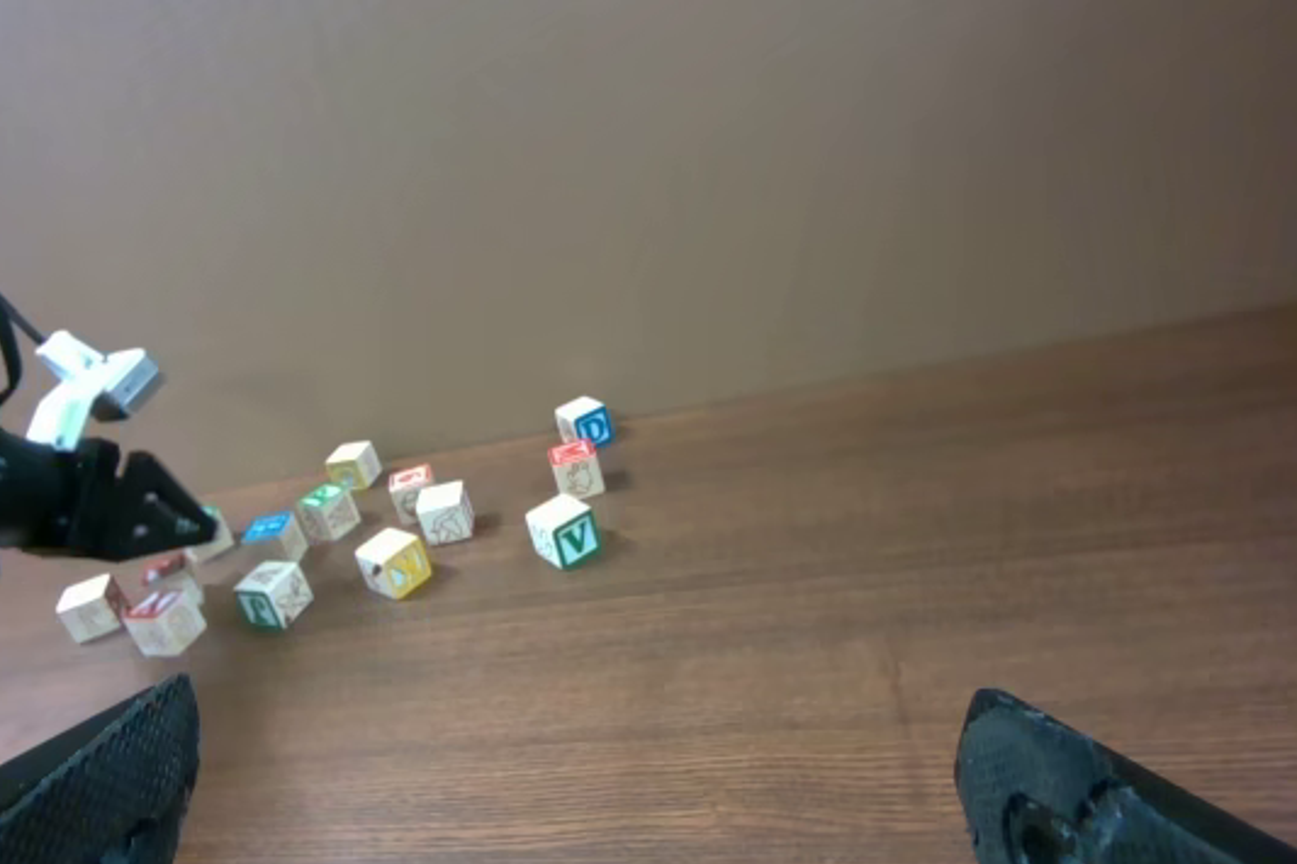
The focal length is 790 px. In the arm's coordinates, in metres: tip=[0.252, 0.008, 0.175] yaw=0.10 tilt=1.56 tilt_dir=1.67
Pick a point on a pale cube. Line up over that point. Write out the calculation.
Pale cube: pixel (276, 597)
Going straight down, the gripper lands: below the picture
Offset right in the picture ~ -0.225 m
Offset up in the picture ~ 0.311 m
Picture right, in the arm's axes = (cos(yaw), sin(yaw)) = (cos(0.10), sin(0.10)) = (0.995, 0.100)
Picture up, in the arm's axes = (-sin(yaw), cos(yaw)) = (-0.100, 0.995)
Move = offset right * picture right + offset up * picture up = -0.225 * (0.995, 0.100) + 0.311 * (-0.100, 0.995) = (-0.255, 0.287) m
Target = tip + move = (0.252, 0.008) + (-0.255, 0.287) = (-0.003, 0.295) m
Length of the move = sqrt((-0.255)**2 + 0.287**2) = 0.384 m
Already lined up (within 0.02 m)? 0.384 >= 0.02, so no
